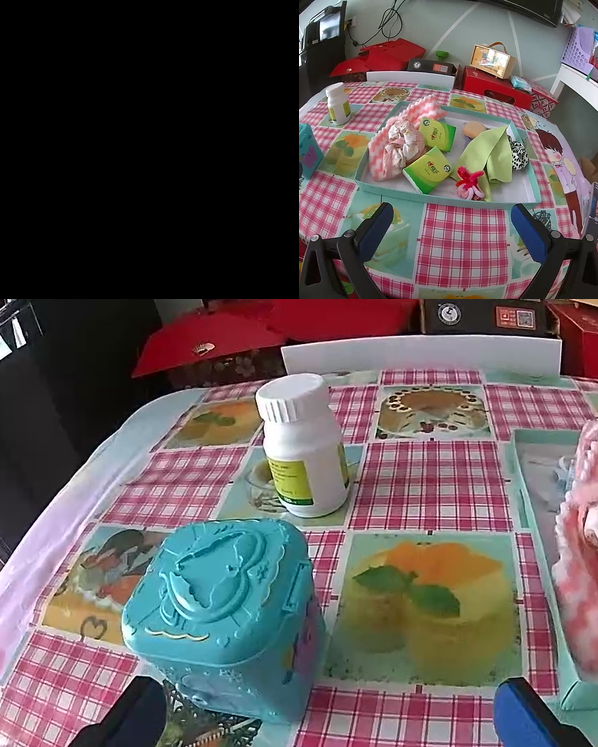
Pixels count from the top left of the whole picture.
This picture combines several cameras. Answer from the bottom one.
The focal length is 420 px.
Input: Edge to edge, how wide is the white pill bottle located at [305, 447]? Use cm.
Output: around 5.7 cm
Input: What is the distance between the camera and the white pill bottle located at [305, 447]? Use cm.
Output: around 27.9 cm
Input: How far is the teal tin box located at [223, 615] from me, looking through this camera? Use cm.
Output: around 16.3 cm
